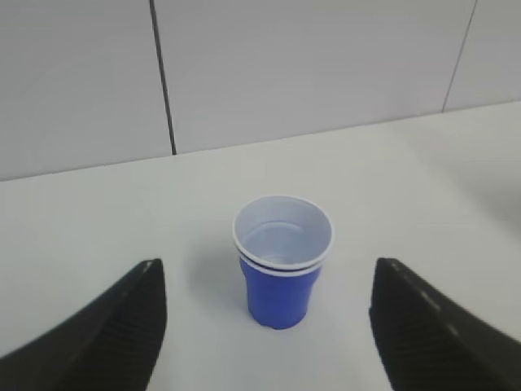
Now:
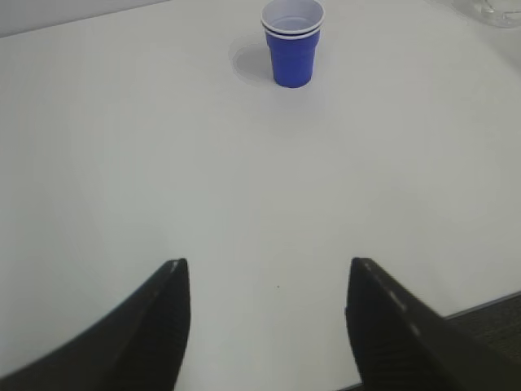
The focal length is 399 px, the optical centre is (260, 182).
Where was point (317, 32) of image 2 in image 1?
[323, 261]
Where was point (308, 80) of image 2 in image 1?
[303, 316]
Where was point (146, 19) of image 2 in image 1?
[68, 193]
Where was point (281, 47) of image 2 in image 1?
[263, 281]
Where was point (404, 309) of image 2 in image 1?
on the gripper
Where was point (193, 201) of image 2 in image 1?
out of view
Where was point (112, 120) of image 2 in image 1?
out of view
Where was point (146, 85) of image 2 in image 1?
[36, 315]
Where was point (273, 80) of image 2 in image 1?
[249, 313]
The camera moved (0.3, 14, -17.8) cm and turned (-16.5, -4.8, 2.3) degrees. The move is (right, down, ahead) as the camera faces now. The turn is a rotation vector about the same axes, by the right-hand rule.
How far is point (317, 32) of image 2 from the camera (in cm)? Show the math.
Same point in image 1: (323, 261)
Lens distortion: small
Corrected for the turn = (323, 261) rotated by (16.5, 4.8, -2.3) degrees = (358, 142)
Parallax in y = 142 - 32 = 110 px
Pixels from centre = 142 - 182 = -40 px
Depth = (focal length * move down - pixels from centre * move ahead) / parallax = (399 * 14 - (-40) * (-17.8)) / 110 = (5586 - 712) / 110 = 4874 / 110 = 44.3 cm
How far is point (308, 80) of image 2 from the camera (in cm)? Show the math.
Same point in image 1: (303, 316)
Lens distortion: small
Corrected for the turn = (303, 316) rotated by (16.5, 4.8, -2.3) degrees = (337, 195)
Parallax in y = 195 - 80 = 115 px
Pixels from centre = 195 - 182 = 13 px
Depth = (focal length * move down - pixels from centre * move ahead) / parallax = (399 * 14 - 13 * (-17.8)) / 115 = (5586 - (-231.4)) / 115 = 5817.4 / 115 = 50.6 cm
